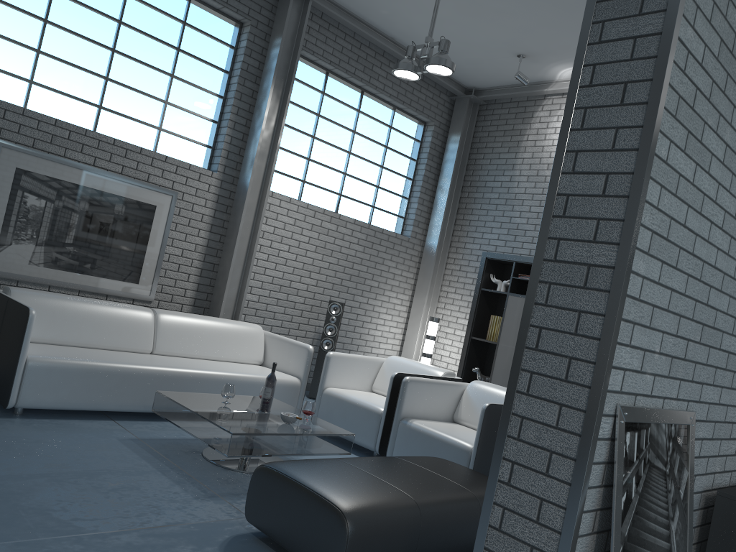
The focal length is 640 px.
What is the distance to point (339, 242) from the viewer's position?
717 centimetres

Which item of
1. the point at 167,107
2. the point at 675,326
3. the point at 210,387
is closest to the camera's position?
the point at 675,326

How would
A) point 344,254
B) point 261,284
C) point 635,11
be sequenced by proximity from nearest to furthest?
1. point 635,11
2. point 261,284
3. point 344,254

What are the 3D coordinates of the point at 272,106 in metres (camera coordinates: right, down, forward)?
(-0.92, -1.63, 6.10)

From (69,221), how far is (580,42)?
4372 mm

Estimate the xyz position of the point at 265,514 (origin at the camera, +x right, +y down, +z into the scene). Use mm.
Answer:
(-439, 1021, 2732)

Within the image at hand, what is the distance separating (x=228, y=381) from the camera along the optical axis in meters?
4.75

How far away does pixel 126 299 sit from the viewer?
557cm

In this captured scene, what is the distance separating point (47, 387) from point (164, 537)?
5.68 ft

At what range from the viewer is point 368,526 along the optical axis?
246 cm

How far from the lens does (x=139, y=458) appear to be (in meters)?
3.54

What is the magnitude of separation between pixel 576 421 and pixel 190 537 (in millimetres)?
1700

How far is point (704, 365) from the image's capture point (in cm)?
241

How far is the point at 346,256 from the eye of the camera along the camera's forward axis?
7.27 meters

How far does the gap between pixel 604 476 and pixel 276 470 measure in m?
1.41

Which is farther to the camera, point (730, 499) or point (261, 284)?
point (261, 284)

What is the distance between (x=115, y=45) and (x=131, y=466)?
12.2ft

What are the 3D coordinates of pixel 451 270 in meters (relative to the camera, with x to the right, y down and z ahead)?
(1.06, -0.07, 8.05)

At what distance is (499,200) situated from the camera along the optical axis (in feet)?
25.3

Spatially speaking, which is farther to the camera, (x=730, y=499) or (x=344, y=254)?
(x=344, y=254)

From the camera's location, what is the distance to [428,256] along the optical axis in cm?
795

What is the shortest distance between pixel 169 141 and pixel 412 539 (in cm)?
446

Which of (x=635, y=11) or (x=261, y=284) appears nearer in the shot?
(x=635, y=11)
